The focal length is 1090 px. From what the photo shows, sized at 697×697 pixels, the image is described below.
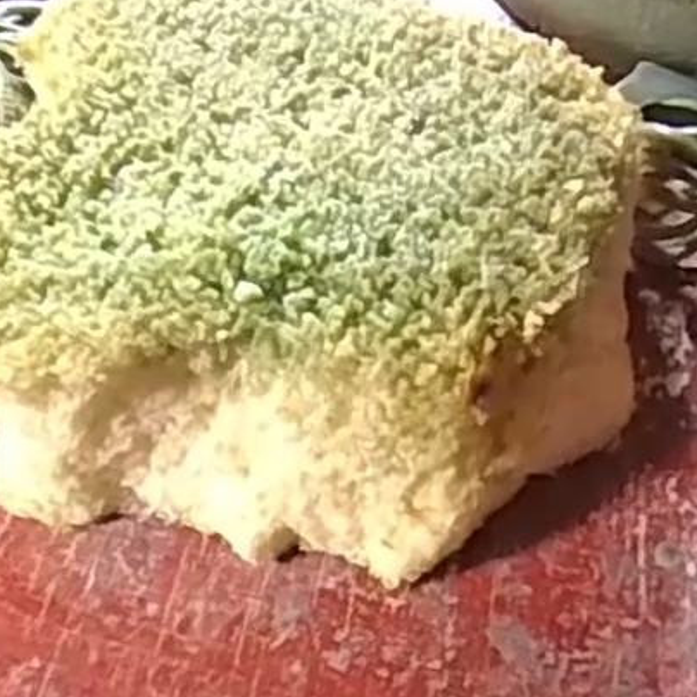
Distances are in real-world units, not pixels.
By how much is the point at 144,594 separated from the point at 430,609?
4.5 cm

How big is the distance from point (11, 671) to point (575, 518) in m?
0.090

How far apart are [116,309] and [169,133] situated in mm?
35

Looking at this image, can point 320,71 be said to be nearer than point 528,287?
No

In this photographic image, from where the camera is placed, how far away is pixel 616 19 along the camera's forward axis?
22.1cm

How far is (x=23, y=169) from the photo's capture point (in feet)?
0.563

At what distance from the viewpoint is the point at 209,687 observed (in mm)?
169

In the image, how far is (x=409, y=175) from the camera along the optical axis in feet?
0.539

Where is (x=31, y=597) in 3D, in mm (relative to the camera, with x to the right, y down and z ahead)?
(-49, 39, 178)

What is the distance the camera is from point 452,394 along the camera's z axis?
0.492ft

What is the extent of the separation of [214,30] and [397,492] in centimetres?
8.5

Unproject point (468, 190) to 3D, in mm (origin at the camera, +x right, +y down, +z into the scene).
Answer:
(18, -24, 162)

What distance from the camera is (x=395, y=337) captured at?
151 millimetres

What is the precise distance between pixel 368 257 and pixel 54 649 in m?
0.078

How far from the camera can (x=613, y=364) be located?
17.3 centimetres

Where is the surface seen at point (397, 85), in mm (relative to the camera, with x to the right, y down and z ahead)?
(8, -43, 175)

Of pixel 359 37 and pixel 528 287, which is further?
pixel 359 37

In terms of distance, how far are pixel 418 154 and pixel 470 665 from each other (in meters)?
0.078

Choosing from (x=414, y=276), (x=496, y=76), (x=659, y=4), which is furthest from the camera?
(x=659, y=4)

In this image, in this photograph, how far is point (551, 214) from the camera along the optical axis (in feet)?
0.528

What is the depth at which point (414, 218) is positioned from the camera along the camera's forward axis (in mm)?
160

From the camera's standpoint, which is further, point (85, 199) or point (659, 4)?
point (659, 4)

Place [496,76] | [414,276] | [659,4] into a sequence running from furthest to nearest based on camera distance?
1. [659,4]
2. [496,76]
3. [414,276]
